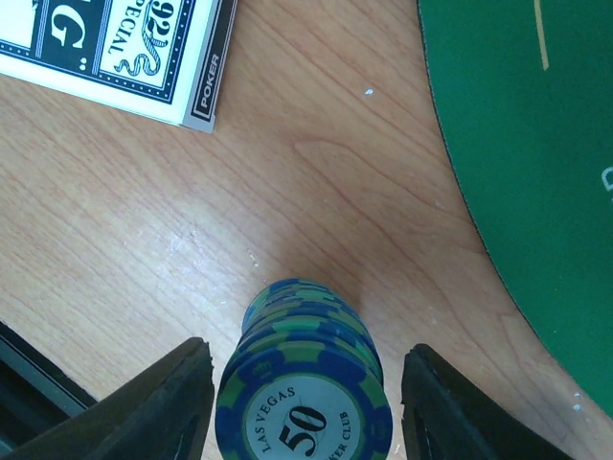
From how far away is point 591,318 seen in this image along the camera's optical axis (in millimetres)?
129

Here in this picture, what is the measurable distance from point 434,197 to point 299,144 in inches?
1.96

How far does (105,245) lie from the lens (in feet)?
0.45

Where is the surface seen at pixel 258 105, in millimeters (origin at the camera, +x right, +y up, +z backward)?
(-17, 42, -127)

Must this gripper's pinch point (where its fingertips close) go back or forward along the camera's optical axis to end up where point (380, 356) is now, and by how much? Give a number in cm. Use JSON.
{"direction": "forward", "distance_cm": 4.2}

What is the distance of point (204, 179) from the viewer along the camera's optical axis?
13.1 cm

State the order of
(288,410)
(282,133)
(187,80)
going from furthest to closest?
(282,133) > (187,80) > (288,410)

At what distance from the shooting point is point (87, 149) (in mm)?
132

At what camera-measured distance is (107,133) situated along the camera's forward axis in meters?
0.13

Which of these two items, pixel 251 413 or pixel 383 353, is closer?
pixel 251 413

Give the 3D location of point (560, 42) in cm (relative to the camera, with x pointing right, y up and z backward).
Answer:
(8.0, 5.9, -11.8)

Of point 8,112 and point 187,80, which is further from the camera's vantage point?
point 8,112

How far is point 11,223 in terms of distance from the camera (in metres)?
0.14

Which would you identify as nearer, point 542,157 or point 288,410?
point 288,410

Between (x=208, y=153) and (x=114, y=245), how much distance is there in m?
0.05

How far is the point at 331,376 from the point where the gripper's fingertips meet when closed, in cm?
1.5

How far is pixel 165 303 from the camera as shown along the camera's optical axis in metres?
0.14

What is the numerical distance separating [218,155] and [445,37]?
8.4cm

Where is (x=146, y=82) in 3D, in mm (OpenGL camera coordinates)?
(-47, 42, -108)

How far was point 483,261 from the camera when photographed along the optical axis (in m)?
0.13

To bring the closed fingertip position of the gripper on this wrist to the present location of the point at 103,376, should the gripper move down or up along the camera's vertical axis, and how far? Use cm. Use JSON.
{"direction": "down", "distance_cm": 2.3}

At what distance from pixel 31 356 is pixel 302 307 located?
4.95 inches

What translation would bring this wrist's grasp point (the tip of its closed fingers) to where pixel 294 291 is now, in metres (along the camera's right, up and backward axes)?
(-0.005, 0.015, -0.020)

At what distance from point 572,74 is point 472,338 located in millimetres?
94

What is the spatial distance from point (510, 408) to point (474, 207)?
0.08 m

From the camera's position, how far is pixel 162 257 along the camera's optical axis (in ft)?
0.45

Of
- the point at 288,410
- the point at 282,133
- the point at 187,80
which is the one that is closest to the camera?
the point at 288,410
